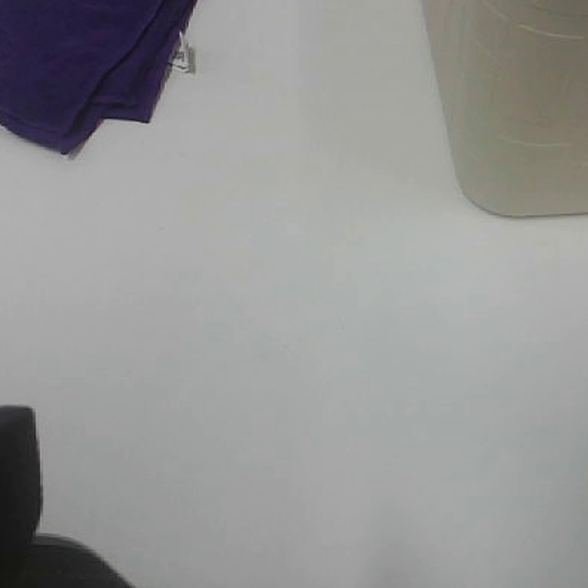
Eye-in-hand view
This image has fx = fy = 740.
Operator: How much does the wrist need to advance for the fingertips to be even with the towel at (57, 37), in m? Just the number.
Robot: 0.400
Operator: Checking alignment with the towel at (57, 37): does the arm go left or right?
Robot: left
